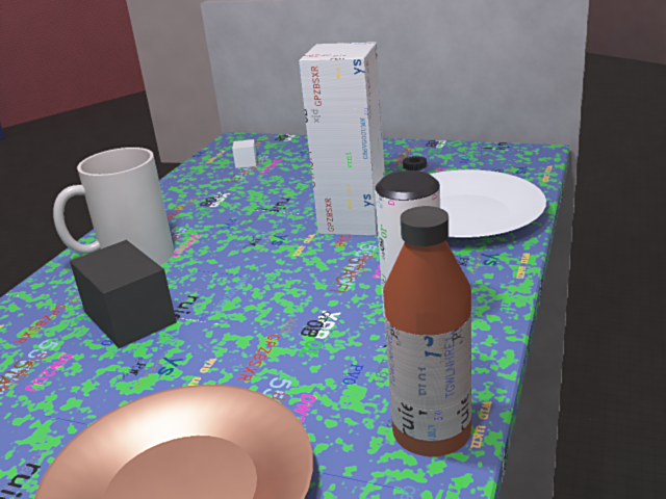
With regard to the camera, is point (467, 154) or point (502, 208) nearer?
point (502, 208)

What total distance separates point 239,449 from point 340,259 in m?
0.29

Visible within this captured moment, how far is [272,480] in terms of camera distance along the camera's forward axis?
1.606 ft

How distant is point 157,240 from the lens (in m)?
0.78

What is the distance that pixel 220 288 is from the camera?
73.7 centimetres

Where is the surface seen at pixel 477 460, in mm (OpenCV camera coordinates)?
(99, 145, 502)

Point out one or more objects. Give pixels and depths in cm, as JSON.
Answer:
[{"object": "box", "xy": [124, 292], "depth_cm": 64.3}, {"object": "block", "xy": [245, 153], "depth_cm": 101.8}, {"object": "mug", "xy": [120, 203], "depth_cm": 74.2}, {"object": "gear", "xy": [414, 163], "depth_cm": 96.0}]

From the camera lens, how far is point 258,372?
61.0 centimetres

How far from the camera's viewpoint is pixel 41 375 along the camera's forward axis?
633 mm

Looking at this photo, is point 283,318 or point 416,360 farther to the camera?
point 283,318

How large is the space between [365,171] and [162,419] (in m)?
0.35

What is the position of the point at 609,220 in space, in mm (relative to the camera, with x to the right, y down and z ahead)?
(900, -93, 2379)

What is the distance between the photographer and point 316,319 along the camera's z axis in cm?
67.2

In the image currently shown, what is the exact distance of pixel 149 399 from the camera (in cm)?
56.2

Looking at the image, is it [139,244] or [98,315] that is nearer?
[98,315]

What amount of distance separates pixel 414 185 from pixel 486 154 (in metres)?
0.43

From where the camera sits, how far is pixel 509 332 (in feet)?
2.06

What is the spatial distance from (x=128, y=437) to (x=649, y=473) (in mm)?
1225
